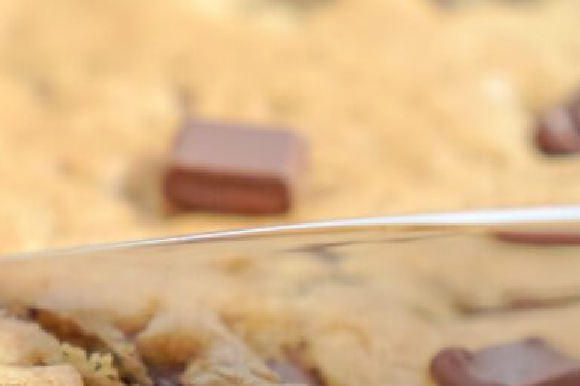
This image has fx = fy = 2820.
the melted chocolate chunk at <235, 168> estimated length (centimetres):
1.2
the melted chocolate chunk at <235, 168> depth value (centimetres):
23.0
